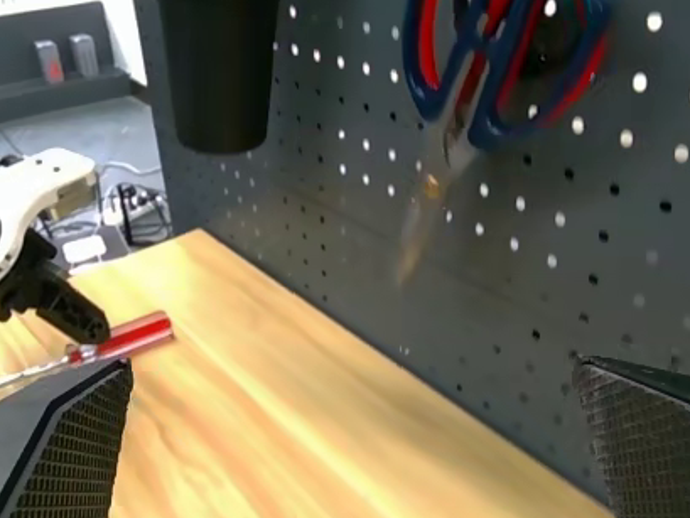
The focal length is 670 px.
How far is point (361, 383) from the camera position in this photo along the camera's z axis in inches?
19.19

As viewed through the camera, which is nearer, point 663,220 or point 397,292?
point 663,220

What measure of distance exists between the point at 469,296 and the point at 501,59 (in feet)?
0.54

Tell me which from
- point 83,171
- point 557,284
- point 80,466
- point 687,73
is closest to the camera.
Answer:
point 80,466

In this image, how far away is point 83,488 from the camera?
0.256 ft

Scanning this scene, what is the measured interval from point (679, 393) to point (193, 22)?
1.134 feet

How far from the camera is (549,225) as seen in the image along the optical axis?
349 mm

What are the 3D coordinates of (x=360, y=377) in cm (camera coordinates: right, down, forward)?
(1.1, 8.8, 49.3)

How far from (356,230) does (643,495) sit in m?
0.40

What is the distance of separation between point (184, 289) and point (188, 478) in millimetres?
231

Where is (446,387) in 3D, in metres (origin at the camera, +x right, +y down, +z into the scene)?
(0.070, 0.090, 0.471)

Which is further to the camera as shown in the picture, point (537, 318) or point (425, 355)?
point (425, 355)

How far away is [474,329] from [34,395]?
0.37 meters

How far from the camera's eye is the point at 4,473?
0.06 meters

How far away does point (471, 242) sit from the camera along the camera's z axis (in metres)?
0.40

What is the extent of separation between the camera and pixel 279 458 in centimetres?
42.4

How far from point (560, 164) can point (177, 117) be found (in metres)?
0.23

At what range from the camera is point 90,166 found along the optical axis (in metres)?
0.42

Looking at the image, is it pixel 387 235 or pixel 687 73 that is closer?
pixel 687 73

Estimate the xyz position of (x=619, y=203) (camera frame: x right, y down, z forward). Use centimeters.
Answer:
(12.3, -2.4, 31.5)

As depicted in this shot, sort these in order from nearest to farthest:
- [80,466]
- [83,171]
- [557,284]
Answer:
[80,466]
[557,284]
[83,171]

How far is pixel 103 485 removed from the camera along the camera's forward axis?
86 mm

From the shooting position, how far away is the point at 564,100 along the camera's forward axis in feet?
0.92
